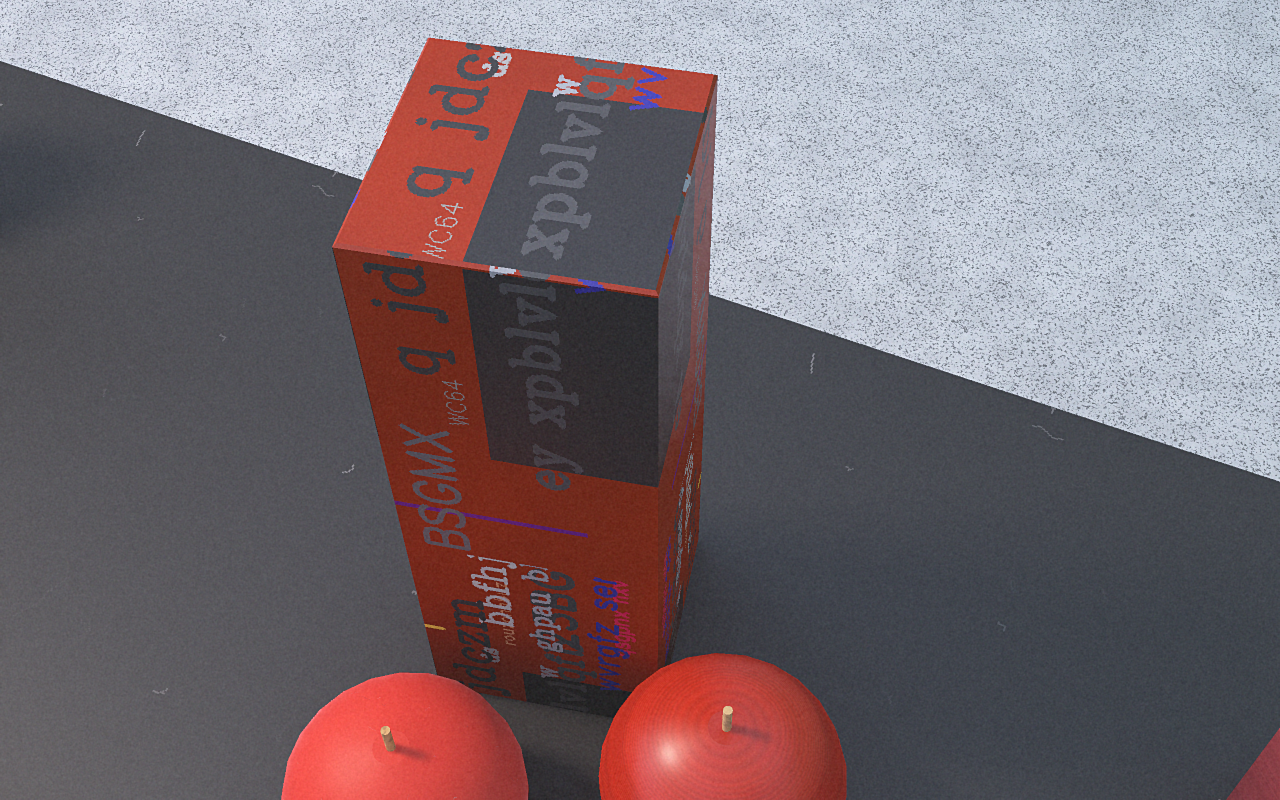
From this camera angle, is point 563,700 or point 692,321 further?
point 563,700

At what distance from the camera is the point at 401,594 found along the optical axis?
1.625 feet

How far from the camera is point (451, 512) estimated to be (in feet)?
1.280

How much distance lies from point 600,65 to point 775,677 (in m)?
0.173

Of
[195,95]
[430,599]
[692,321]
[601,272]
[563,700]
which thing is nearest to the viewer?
[601,272]

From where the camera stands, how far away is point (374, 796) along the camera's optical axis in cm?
38.8

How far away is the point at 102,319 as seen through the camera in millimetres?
570

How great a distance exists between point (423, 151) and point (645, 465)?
0.089 m

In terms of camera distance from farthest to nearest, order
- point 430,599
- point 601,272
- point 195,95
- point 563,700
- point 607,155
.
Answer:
point 195,95, point 563,700, point 430,599, point 607,155, point 601,272

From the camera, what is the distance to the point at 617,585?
402 millimetres

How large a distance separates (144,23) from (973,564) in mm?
1450

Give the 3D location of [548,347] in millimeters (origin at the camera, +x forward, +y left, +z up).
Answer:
(328, 20, 11)

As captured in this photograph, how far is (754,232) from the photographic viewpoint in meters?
1.484

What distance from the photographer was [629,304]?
1.020 feet

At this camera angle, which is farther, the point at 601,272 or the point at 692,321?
the point at 692,321

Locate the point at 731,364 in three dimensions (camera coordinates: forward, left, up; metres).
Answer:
(0.554, -0.034, 0.013)

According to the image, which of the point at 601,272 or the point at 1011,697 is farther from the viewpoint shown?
the point at 1011,697

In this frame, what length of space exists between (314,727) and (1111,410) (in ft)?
3.511

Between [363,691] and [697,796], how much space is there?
0.316 feet

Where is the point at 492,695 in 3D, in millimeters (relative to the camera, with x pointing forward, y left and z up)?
(472, 47, -93)

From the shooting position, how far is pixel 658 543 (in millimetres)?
382

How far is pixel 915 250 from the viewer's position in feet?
4.814

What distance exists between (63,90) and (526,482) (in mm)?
390
